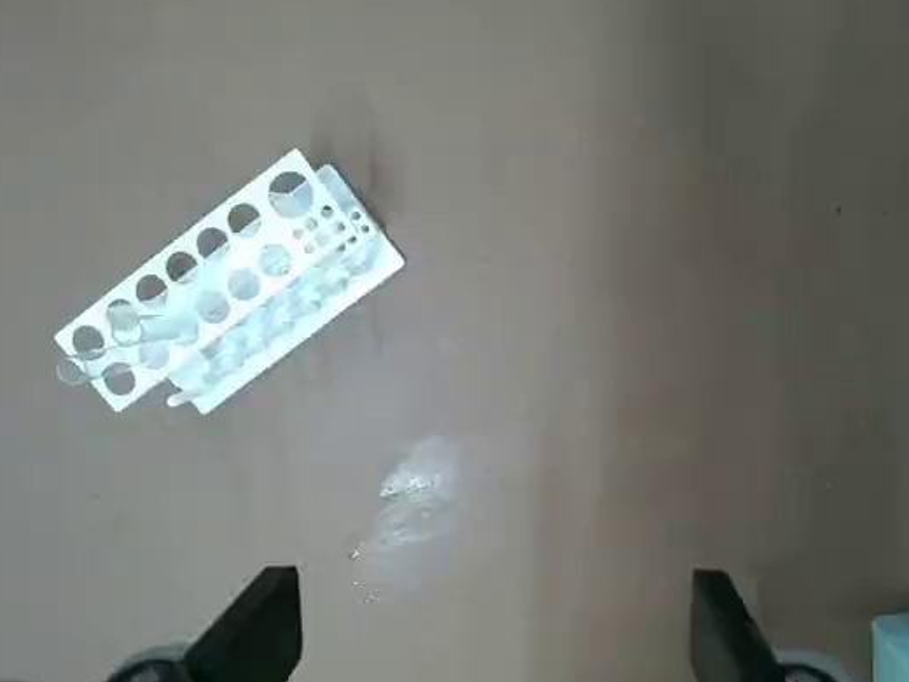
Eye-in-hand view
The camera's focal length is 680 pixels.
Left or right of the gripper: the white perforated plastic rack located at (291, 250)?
Left
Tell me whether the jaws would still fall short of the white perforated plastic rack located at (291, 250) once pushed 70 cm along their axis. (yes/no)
No
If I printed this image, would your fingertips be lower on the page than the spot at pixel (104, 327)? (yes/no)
Yes
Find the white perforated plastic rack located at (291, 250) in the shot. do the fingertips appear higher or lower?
Lower
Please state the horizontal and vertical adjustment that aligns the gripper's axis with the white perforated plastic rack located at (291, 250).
Left 16.7 cm / up 8.6 cm
